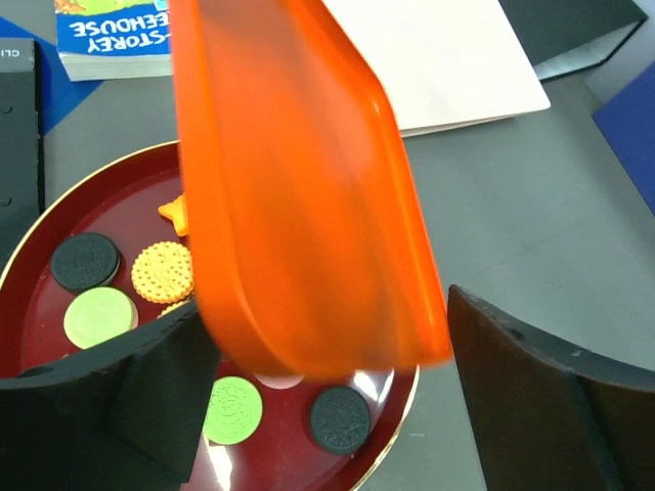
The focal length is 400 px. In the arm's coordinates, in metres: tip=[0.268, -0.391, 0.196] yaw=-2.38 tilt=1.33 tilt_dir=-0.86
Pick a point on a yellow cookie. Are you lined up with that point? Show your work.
Yellow cookie: at (162, 275)
Going straight down, the gripper lands at: (335, 297)
Gap right in the picture: about -0.101 m
Gap up in the picture: about 0.062 m
Picture right, in the arm's axes = (cos(yaw), sin(yaw)) = (cos(-2.38), sin(-2.38)) = (-0.724, -0.690)
Picture up, in the arm's axes = (-sin(yaw), cos(yaw)) = (0.690, -0.724)
Move = gap right * picture right + gap up * picture up = -0.101 * (-0.724, -0.690) + 0.062 * (0.690, -0.724) = (0.116, 0.025) m
New position = tip + move = (0.268, -0.391) + (0.116, 0.025) = (0.384, -0.366) m
Length of the move = sqrt(0.116^2 + 0.025^2) = 0.119 m
Lined up (within 0.02 m)? 0.119 >= 0.02, so no
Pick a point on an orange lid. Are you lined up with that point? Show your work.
Orange lid: at (364, 285)
Going straight down, the gripper lands at: (335, 297)
Gap right in the picture: about 0.013 m
Gap up in the picture: about 0.008 m
Picture right, in the arm's axes = (cos(yaw), sin(yaw)) = (cos(-2.38), sin(-2.38)) = (-0.724, -0.690)
Picture up, in the arm's axes = (-sin(yaw), cos(yaw)) = (0.690, -0.724)
Move = gap right * picture right + gap up * picture up = 0.013 * (-0.724, -0.690) + 0.008 * (0.690, -0.724) = (-0.004, -0.015) m
New position = tip + move = (0.268, -0.391) + (-0.004, -0.015) = (0.264, -0.406) m
Length of the move = sqrt((-0.004)^2 + (-0.015)^2) = 0.016 m
Lined up (within 0.02 m)? 0.016 < 0.02, so yes
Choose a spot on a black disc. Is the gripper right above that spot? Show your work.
Black disc: at (340, 416)
Going straight down, the gripper lands at: (335, 297)
Gap right in the picture: about 0.038 m
Gap up in the picture: about -0.033 m
Picture right, in the arm's axes = (cos(yaw), sin(yaw)) = (cos(-2.38), sin(-2.38)) = (-0.724, -0.690)
Picture up, in the arm's axes = (-sin(yaw), cos(yaw)) = (0.690, -0.724)
Move = gap right * picture right + gap up * picture up = 0.038 * (-0.724, -0.690) + (-0.033) * (0.690, -0.724) = (-0.050, -0.002) m
New position = tip + move = (0.268, -0.391) + (-0.050, -0.002) = (0.218, -0.393) m
Length of the move = sqrt((-0.050)^2 + (-0.002)^2) = 0.050 m
Lined up (within 0.02 m)? 0.050 >= 0.02, so no
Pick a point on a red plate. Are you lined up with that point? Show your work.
Red plate: at (115, 204)
Going straight down, the gripper lands at: (335, 297)
Gap right in the picture: about -0.151 m
Gap up in the picture: about 0.124 m
Picture right, in the arm's axes = (cos(yaw), sin(yaw)) = (cos(-2.38), sin(-2.38)) = (-0.724, -0.690)
Picture up, in the arm's axes = (-sin(yaw), cos(yaw)) = (0.690, -0.724)
Move = gap right * picture right + gap up * picture up = -0.151 * (-0.724, -0.690) + 0.124 * (0.690, -0.724) = (0.195, 0.014) m
New position = tip + move = (0.268, -0.391) + (0.195, 0.014) = (0.463, -0.377) m
Length of the move = sqrt(0.195^2 + 0.014^2) = 0.196 m
Lined up (within 0.02 m)? 0.196 >= 0.02, so no
